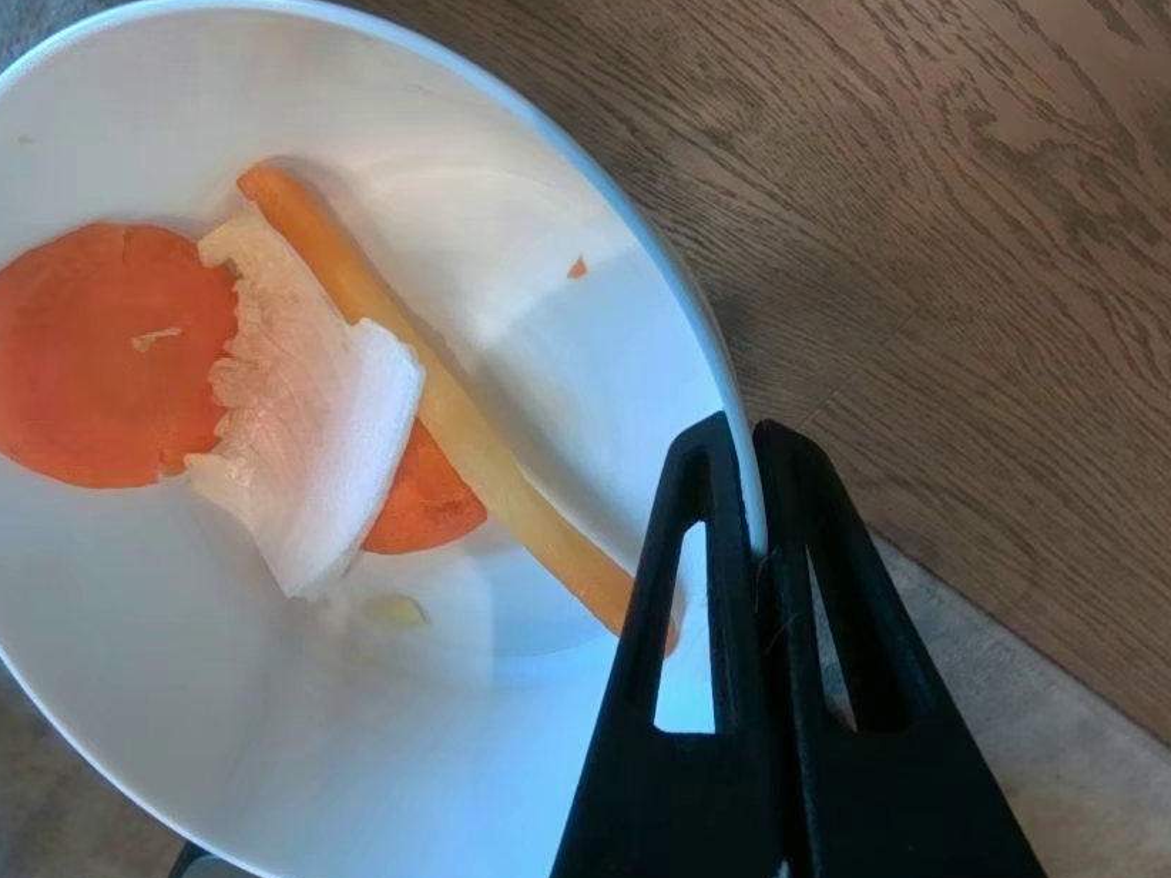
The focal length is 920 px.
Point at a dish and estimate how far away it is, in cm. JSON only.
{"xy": [185, 733], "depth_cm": 14.7}
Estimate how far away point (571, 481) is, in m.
0.150
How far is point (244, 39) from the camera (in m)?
0.108
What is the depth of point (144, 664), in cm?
14.8
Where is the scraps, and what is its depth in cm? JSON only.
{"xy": [230, 392], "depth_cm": 15.2}
